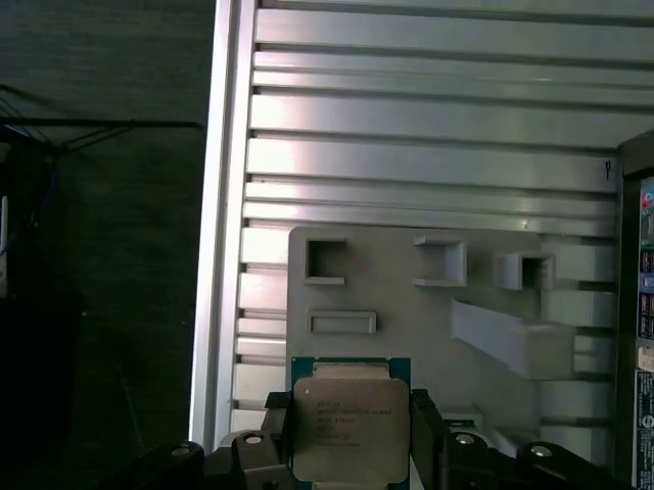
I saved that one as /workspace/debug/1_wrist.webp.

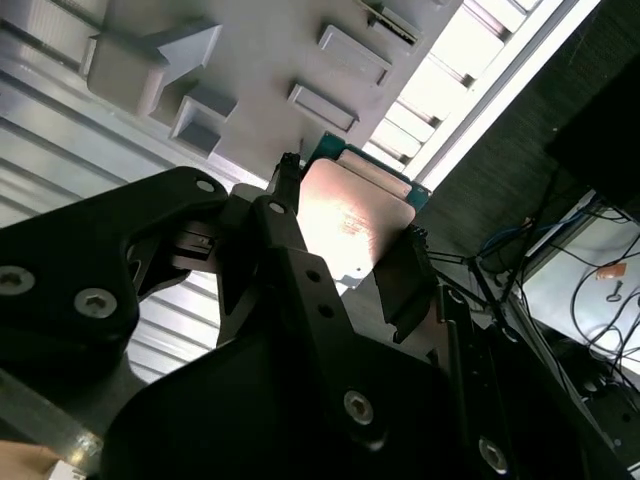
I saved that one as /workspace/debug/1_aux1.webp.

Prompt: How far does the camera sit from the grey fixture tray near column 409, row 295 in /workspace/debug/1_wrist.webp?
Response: About 34.8 centimetres.

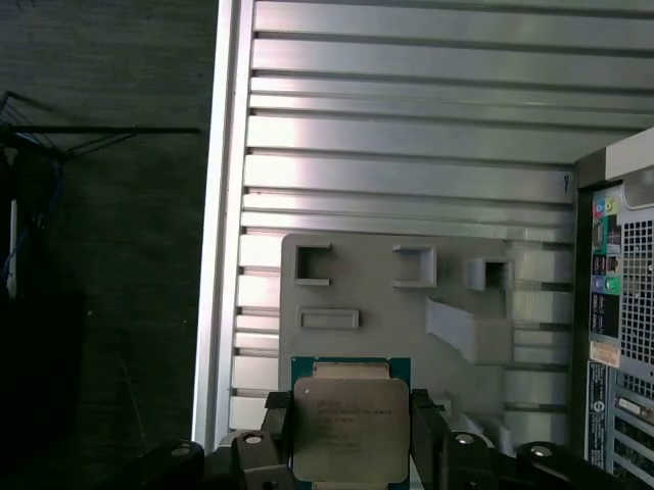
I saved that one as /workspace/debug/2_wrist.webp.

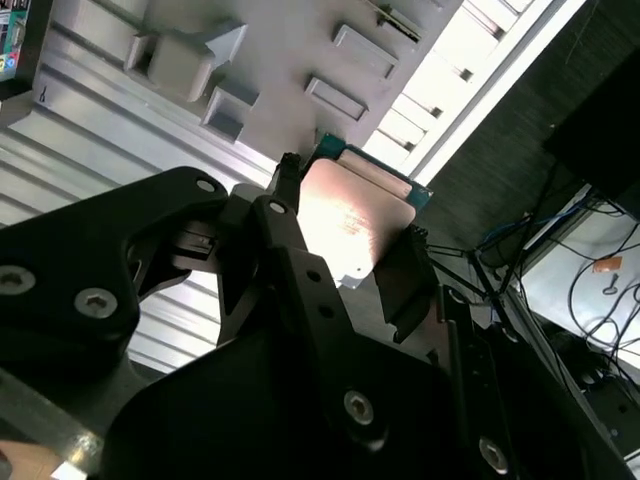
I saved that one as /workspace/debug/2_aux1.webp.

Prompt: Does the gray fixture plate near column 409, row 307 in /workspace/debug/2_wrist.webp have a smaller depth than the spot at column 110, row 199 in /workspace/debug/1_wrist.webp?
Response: Yep.

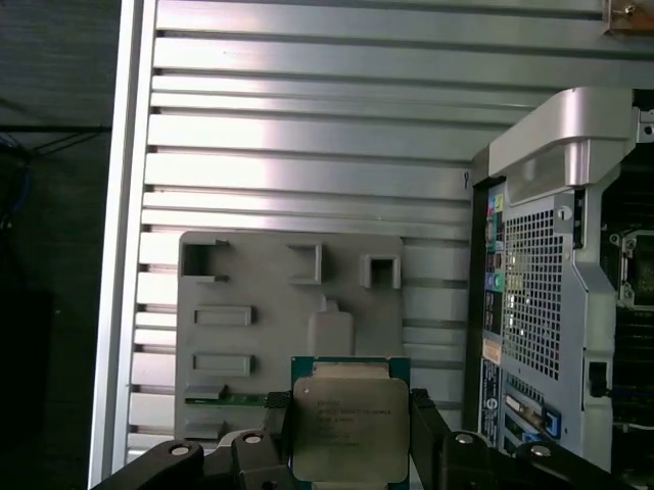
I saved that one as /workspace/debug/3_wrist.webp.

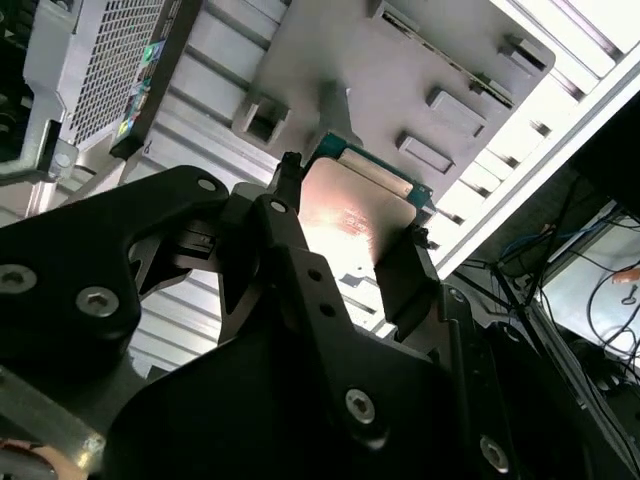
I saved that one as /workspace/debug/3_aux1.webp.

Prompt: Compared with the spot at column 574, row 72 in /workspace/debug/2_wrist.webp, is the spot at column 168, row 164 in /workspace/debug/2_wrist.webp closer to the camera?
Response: Nope.

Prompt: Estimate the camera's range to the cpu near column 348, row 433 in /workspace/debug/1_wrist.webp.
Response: About 14.8 centimetres.

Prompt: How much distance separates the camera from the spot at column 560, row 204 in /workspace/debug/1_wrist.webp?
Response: About 35.6 centimetres.

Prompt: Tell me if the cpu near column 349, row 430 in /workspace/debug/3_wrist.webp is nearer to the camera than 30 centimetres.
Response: Yep.

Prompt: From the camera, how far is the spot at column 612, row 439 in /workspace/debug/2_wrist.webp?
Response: About 36.4 centimetres.

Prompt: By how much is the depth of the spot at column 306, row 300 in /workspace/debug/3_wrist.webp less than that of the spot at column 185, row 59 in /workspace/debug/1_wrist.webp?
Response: 85.2 centimetres.

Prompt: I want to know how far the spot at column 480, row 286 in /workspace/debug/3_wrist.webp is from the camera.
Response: About 38.0 centimetres.

